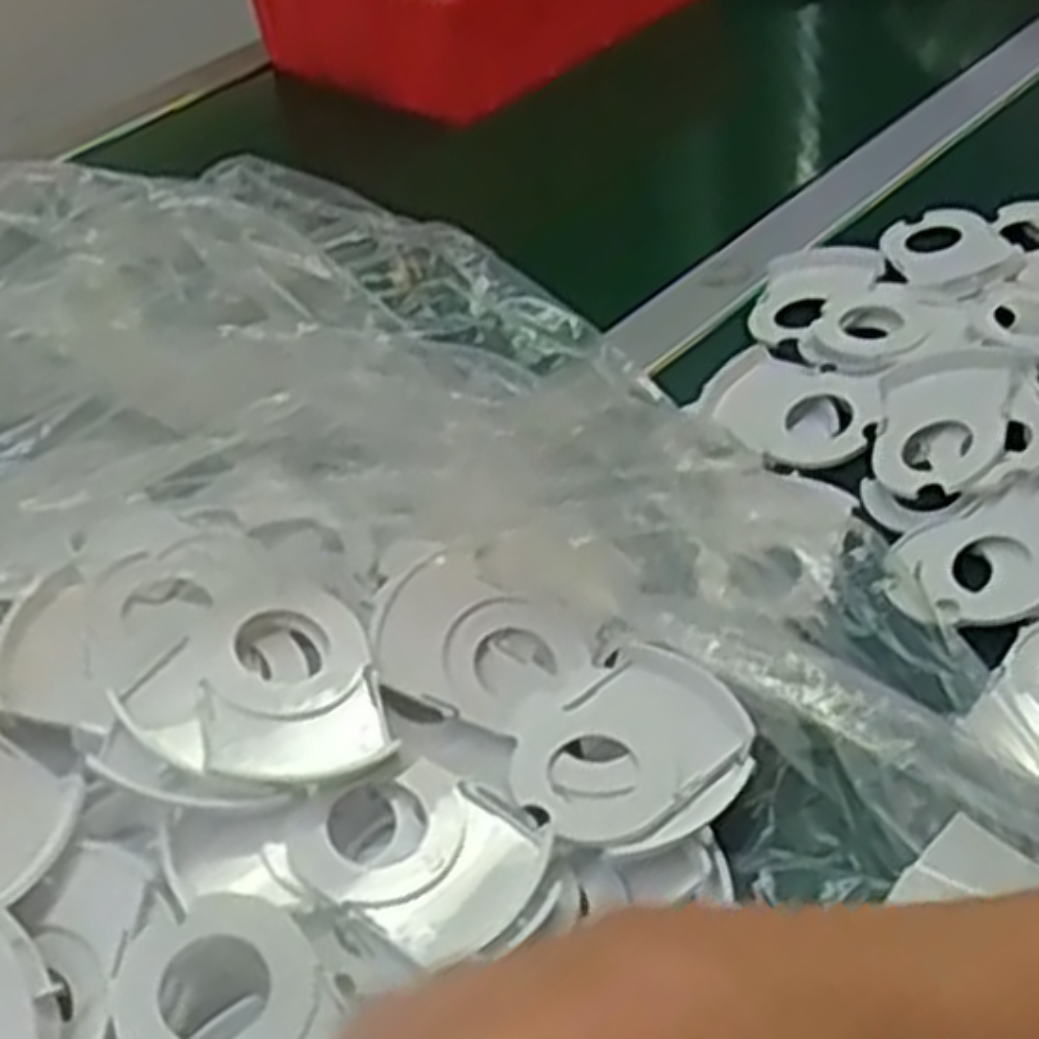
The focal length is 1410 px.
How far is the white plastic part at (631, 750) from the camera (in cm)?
46.8
